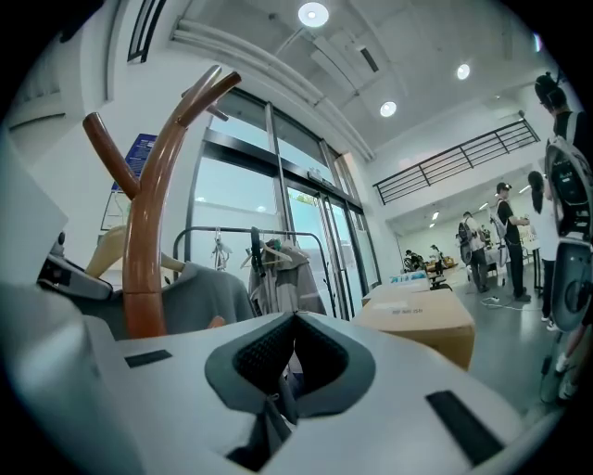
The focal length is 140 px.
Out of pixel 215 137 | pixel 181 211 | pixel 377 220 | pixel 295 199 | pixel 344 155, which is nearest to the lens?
pixel 181 211

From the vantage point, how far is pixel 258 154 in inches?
56.84

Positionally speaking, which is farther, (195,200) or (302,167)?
(302,167)

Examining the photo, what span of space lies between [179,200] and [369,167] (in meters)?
5.540

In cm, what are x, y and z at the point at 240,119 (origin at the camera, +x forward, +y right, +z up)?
(162.9, -85.3, 181.2)

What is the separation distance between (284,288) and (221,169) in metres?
1.287

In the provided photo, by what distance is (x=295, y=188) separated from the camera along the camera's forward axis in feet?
6.118

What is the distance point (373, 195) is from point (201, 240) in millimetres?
4490

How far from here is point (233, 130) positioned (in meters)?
1.451

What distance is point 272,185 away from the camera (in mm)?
1659

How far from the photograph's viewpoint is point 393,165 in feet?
12.467

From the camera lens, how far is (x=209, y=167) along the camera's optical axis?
1.130 meters

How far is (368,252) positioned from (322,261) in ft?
7.705

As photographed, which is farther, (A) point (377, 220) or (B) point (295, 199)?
(A) point (377, 220)

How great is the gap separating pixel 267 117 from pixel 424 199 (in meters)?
4.583

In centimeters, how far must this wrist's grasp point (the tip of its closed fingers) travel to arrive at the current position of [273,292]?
79.1

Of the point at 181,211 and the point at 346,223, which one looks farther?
the point at 346,223

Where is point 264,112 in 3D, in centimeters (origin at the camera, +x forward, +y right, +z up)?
(208.4, -62.2, 242.0)

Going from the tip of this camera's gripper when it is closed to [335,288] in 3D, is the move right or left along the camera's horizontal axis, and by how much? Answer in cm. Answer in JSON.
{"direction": "right", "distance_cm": 53.4}

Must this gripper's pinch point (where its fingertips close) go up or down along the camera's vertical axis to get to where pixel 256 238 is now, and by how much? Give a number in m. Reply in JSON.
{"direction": "up", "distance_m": 0.057}

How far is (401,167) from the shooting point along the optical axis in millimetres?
3615

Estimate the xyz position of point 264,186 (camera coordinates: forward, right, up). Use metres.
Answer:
(1.567, -0.386, 0.634)

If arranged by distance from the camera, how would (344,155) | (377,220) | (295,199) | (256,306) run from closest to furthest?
(256,306)
(295,199)
(377,220)
(344,155)

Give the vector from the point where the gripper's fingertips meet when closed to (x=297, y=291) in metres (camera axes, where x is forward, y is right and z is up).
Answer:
(0.649, 0.011, -0.240)

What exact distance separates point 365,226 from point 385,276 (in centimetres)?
135.4

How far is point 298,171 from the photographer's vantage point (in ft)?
6.150

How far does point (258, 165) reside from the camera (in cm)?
152.0
